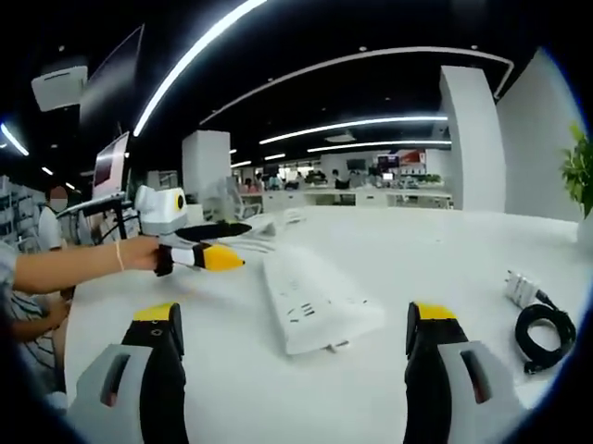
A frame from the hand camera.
- Please identify which of the power strip located at column 315, row 301 and point column 310, row 320 is nearest the camera.
A: point column 310, row 320 B: the power strip located at column 315, row 301
- A
- depth of point column 348, row 212
A: 37.3 inches B: 22.5 inches
- A
- which one closer to camera, point column 307, row 71 or point column 226, row 286?
A: point column 226, row 286 B: point column 307, row 71
- A
